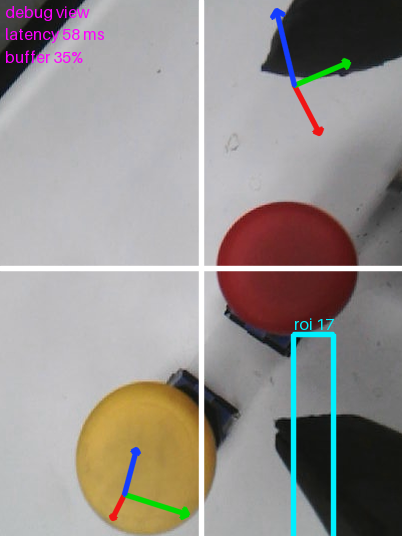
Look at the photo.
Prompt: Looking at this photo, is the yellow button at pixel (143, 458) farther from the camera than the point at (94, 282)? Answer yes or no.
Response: no

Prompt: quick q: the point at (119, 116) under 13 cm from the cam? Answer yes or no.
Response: no

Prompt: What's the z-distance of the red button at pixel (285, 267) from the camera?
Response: 13.8 cm

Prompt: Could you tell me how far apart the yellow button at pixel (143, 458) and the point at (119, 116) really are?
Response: 16.8 cm

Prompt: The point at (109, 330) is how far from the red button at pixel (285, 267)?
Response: 10.7 cm

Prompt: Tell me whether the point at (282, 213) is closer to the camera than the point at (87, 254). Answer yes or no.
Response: yes

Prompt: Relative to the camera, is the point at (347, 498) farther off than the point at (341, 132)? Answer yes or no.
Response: no

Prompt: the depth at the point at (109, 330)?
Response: 22.0 cm

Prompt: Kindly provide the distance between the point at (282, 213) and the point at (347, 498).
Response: 8.3 cm

